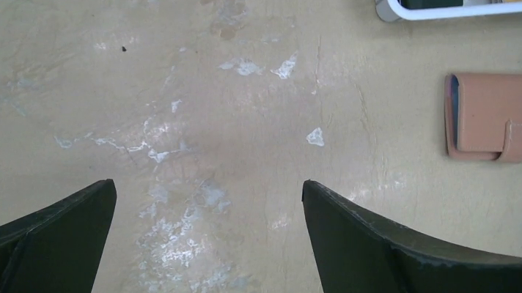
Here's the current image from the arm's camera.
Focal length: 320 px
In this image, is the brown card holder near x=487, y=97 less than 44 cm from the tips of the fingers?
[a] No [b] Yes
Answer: [b] Yes
